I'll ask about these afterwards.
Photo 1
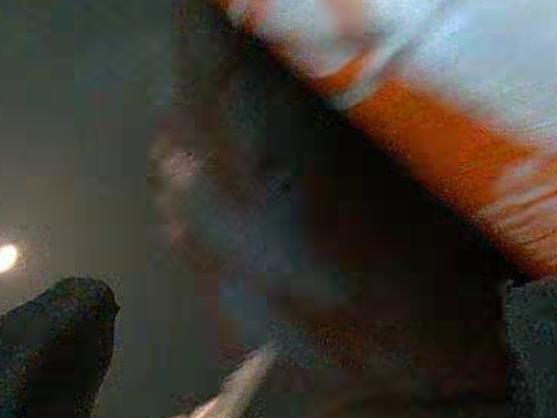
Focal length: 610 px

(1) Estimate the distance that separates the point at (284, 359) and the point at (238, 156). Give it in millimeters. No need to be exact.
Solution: 78 mm
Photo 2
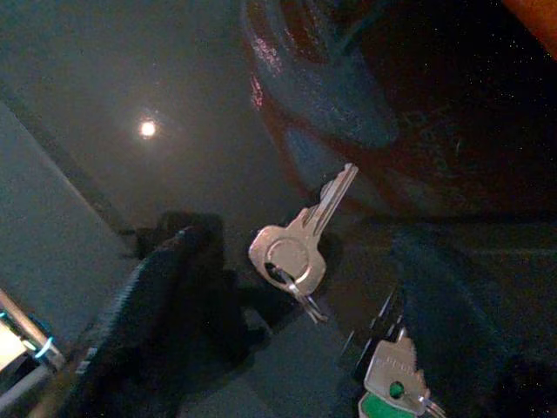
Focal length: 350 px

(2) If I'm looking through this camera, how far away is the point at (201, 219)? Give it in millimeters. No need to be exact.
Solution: 114 mm
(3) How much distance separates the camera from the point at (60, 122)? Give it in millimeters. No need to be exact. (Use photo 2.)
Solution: 110 mm
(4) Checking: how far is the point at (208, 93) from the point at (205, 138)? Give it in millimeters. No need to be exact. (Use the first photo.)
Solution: 20 mm
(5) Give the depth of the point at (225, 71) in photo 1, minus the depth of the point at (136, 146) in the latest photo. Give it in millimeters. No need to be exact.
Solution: 130 mm
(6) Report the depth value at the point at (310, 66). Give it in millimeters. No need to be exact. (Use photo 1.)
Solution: 195 mm
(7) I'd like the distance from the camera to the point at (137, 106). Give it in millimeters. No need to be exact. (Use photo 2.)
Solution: 116 mm
